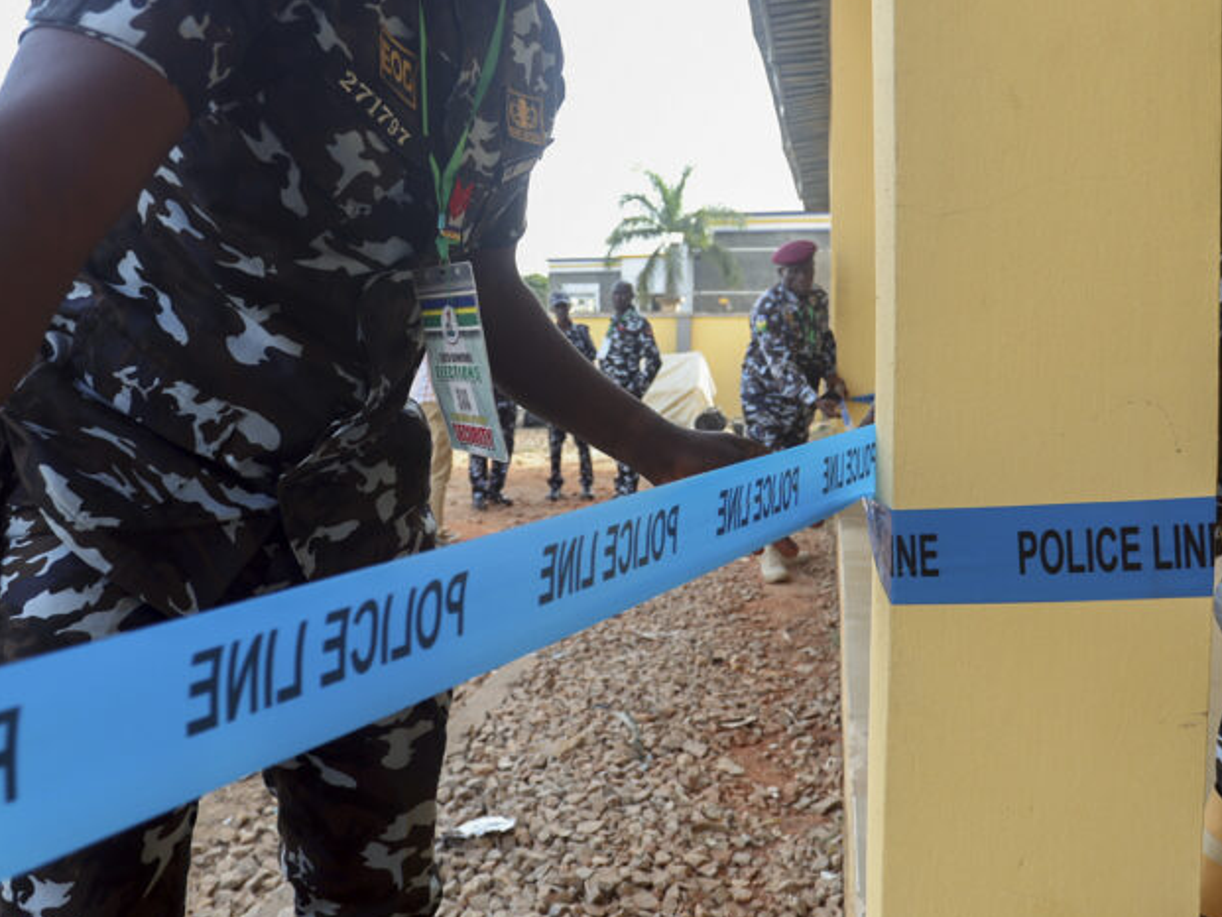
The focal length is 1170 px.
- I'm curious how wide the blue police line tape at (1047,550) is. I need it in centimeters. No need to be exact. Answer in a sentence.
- My estimate is 8 cm.
